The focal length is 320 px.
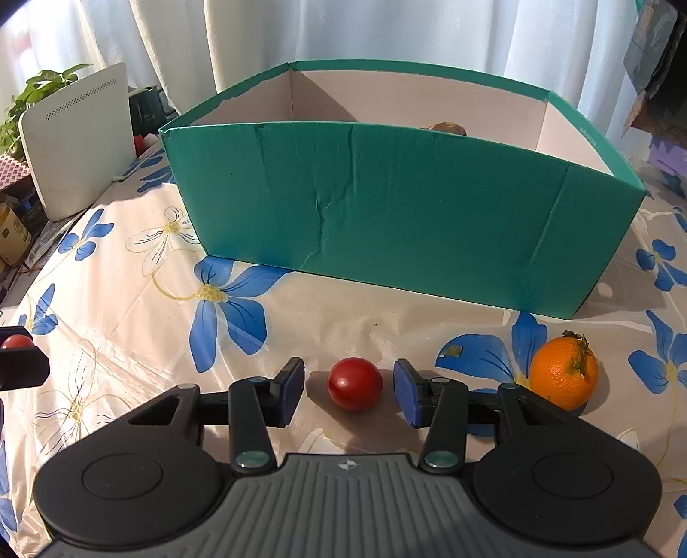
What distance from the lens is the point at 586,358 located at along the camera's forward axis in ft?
0.420

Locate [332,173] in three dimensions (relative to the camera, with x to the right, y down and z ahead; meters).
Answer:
(-0.007, -0.058, 0.155)

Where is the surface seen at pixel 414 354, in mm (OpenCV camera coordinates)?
(38, 37, 177)

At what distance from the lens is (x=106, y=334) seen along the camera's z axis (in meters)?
0.192

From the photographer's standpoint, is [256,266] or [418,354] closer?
[418,354]

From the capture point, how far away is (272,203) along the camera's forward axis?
180 mm

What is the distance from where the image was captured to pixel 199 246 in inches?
9.74

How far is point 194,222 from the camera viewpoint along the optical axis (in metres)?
0.213

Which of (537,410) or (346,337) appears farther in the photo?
(346,337)

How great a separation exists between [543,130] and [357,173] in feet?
0.823

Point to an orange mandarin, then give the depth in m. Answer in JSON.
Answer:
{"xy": [563, 378], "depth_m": 0.130}

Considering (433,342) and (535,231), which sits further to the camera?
(433,342)

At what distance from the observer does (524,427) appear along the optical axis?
62 millimetres

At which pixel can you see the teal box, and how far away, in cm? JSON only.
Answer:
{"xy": [399, 215], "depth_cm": 16.4}

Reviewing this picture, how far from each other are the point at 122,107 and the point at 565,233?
565 millimetres

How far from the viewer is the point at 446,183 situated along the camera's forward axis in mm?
142

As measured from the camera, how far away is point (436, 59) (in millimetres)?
406

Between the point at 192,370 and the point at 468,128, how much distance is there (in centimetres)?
33.5

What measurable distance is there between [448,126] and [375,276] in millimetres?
132
